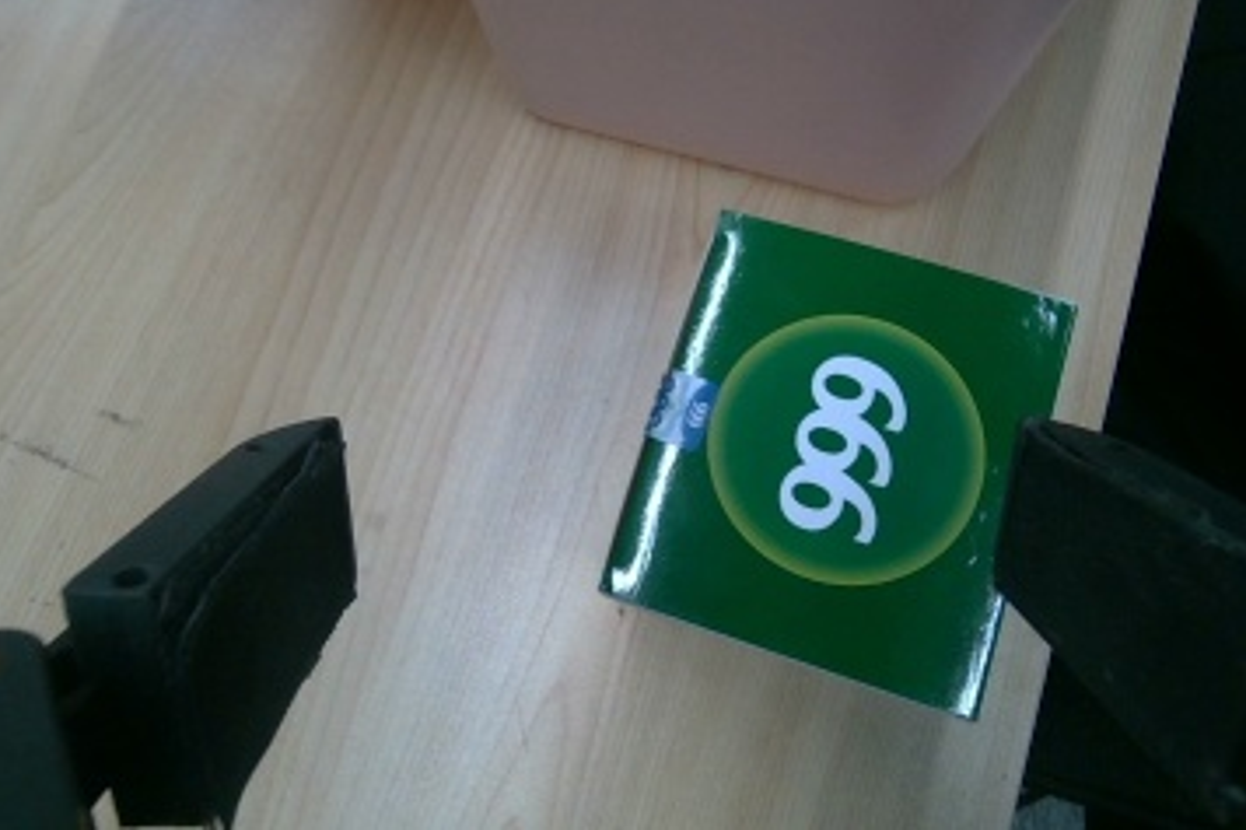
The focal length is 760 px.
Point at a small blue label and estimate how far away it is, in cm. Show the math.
Pixel: (684, 411)
Endpoints: (673, 442), (692, 374)
Size in pixels = sqrt((692 - 673)^2 + (442 - 374)^2) = 71 px
Physical size ≈ 1.4 cm
Depth = focal length * physical size / size in pixels = 760 * 1.4 / 71 = 15.0 cm
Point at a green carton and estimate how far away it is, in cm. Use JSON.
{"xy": [845, 464], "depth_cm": 14.9}
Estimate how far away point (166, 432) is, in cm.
24.9
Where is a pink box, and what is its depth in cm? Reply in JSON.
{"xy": [782, 78], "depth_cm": 19.3}
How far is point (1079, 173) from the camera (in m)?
0.232
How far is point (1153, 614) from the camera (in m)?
0.071
